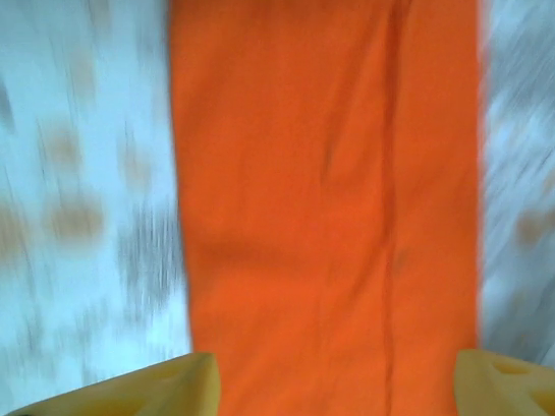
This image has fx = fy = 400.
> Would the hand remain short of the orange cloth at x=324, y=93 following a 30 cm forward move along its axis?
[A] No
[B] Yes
A
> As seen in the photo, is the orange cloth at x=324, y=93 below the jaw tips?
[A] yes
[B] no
B
